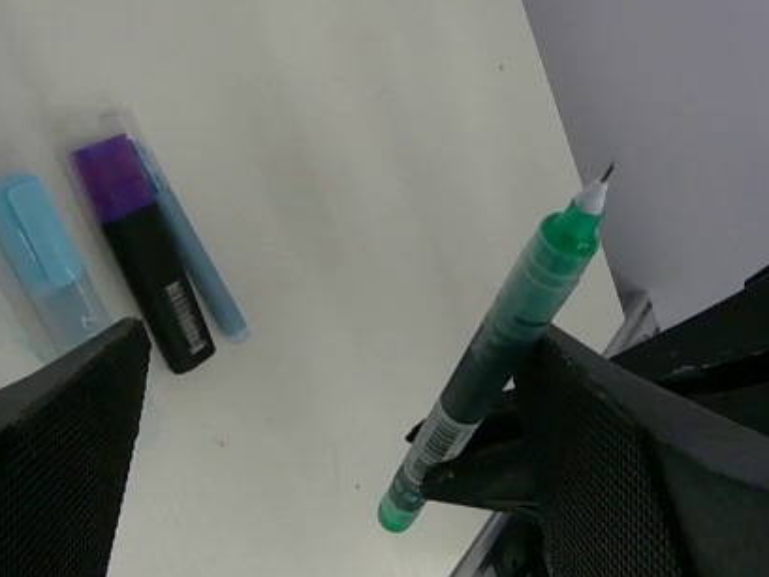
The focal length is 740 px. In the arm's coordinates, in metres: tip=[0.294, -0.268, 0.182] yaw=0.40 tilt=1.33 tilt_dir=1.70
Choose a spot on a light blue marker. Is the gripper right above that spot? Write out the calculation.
Light blue marker: pixel (36, 254)
Going straight down, the gripper lands at: (323, 331)
Gap right in the picture: about 0.008 m (as if seen from straight overhead; perspective puts the point's pixel left of the landing spot)
Gap up in the picture: about 0.054 m
Picture right, in the arm's axes = (cos(yaw), sin(yaw)) = (cos(0.40), sin(0.40)) = (0.921, 0.389)
Picture up, in the arm's axes = (-sin(yaw), cos(yaw)) = (-0.389, 0.921)
Move = gap right * picture right + gap up * picture up = 0.008 * (0.921, 0.389) + 0.054 * (-0.389, 0.921) = (-0.014, 0.053) m
New position = tip + move = (0.294, -0.268) + (-0.014, 0.053) = (0.280, -0.215) m
Length of the move = sqrt((-0.014)^2 + 0.053^2) = 0.055 m
Lined up (within 0.02 m)? 0.055 >= 0.02, so no
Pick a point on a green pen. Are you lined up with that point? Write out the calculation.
Green pen: pixel (519, 322)
Going straight down, the gripper lands at: (323, 331)
Gap right in the picture: about 0.004 m
Gap up in the picture: about -0.004 m
Picture right, in the arm's axes = (cos(yaw), sin(yaw)) = (cos(0.40), sin(0.40)) = (0.921, 0.389)
Picture up, in the arm's axes = (-sin(yaw), cos(yaw)) = (-0.389, 0.921)
Move = gap right * picture right + gap up * picture up = 0.004 * (0.921, 0.389) + (-0.004) * (-0.389, 0.921) = (0.005, -0.002) m
New position = tip + move = (0.294, -0.268) + (0.005, -0.002) = (0.299, -0.270) m
Length of the move = sqrt(0.005^2 + (-0.002)^2) = 0.005 m
Lined up (within 0.02 m)? 0.005 < 0.02, so yes
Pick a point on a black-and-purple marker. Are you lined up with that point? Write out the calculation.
Black-and-purple marker: pixel (147, 254)
Going straight down, the gripper lands at: (323, 331)
Gap right in the picture: about 0.055 m (as if seen from straight overhead; perspective puts the point's pixel left of the landing spot)
Gap up in the picture: about 0.064 m
Picture right, in the arm's axes = (cos(yaw), sin(yaw)) = (cos(0.40), sin(0.40)) = (0.921, 0.389)
Picture up, in the arm's axes = (-sin(yaw), cos(yaw)) = (-0.389, 0.921)
Move = gap right * picture right + gap up * picture up = 0.055 * (0.921, 0.389) + 0.064 * (-0.389, 0.921) = (0.026, 0.080) m
New position = tip + move = (0.294, -0.268) + (0.026, 0.080) = (0.320, -0.188) m
Length of the move = sqrt(0.026^2 + 0.080^2) = 0.084 m
Lined up (within 0.02 m)? 0.084 >= 0.02, so no
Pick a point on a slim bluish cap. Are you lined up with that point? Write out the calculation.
Slim bluish cap: pixel (200, 279)
Going straight down, the gripper lands at: (323, 331)
Gap right in the picture: about 0.090 m (as if seen from straight overhead; perspective puts the point's pixel left of the landing spot)
Gap up in the picture: about 0.063 m
Picture right, in the arm's axes = (cos(yaw), sin(yaw)) = (cos(0.40), sin(0.40)) = (0.921, 0.389)
Picture up, in the arm's axes = (-sin(yaw), cos(yaw)) = (-0.389, 0.921)
Move = gap right * picture right + gap up * picture up = 0.090 * (0.921, 0.389) + 0.063 * (-0.389, 0.921) = (0.058, 0.093) m
New position = tip + move = (0.294, -0.268) + (0.058, 0.093) = (0.352, -0.175) m
Length of the move = sqrt(0.058^2 + 0.093^2) = 0.110 m
Lined up (within 0.02 m)? 0.110 >= 0.02, so no
